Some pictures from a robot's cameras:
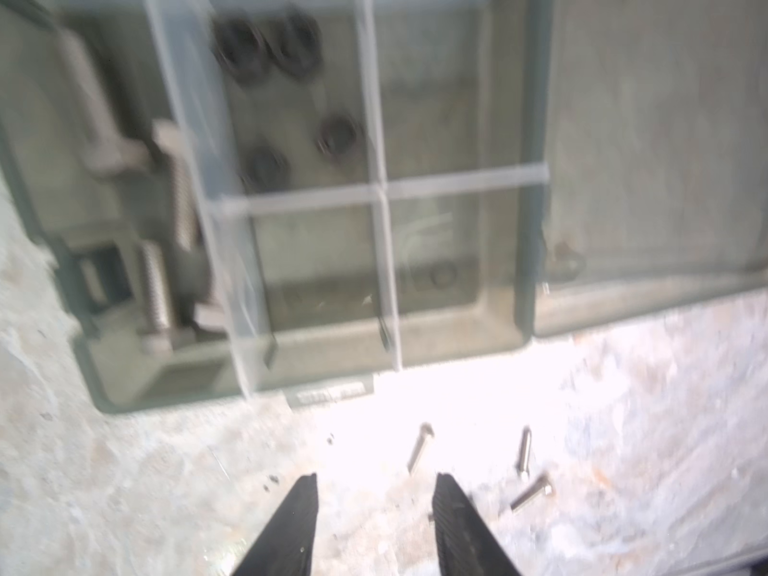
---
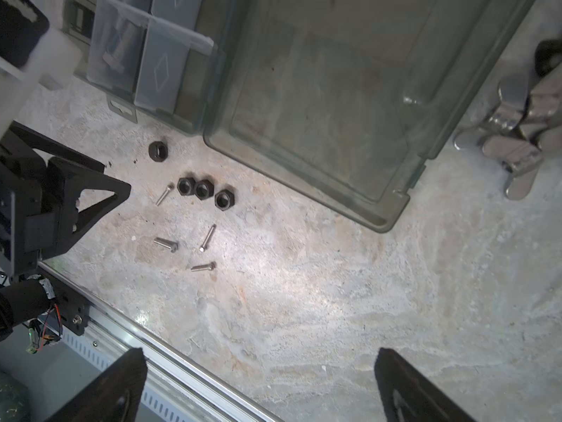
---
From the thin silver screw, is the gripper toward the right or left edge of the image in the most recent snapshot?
right

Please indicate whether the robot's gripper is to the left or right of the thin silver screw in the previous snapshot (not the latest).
left

